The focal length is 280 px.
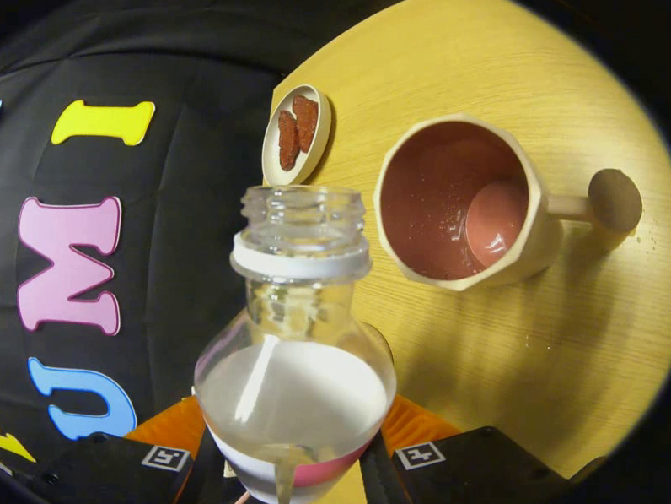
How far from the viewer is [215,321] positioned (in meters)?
0.604

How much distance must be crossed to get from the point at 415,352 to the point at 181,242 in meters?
0.566

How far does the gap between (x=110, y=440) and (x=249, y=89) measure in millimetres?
946

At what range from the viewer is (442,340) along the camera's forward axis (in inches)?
8.88

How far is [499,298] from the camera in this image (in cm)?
18.5

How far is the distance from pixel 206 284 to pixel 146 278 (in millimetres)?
148

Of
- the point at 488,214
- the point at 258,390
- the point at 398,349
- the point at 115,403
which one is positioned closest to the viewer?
the point at 258,390

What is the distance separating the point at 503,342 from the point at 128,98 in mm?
964

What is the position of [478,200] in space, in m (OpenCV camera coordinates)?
(0.107, -0.045, 0.183)

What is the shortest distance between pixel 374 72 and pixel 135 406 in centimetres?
92.7

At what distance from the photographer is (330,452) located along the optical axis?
0.207 ft

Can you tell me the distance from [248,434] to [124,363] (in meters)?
0.664

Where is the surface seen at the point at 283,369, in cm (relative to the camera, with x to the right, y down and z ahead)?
(-1.3, 3.6, 6.7)

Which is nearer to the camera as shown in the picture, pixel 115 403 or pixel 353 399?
pixel 353 399

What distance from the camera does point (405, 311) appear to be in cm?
26.5

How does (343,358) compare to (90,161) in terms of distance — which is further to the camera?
(90,161)

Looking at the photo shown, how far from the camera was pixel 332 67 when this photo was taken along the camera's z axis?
0.372 meters

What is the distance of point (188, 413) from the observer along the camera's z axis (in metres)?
0.085

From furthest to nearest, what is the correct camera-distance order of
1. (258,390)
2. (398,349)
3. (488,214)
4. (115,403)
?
(115,403), (398,349), (488,214), (258,390)

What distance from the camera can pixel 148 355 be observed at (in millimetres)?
500

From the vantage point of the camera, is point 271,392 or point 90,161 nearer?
point 271,392

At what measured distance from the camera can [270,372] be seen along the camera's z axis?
0.066m

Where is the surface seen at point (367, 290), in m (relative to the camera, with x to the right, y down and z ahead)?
(0.037, 0.050, 0.311)
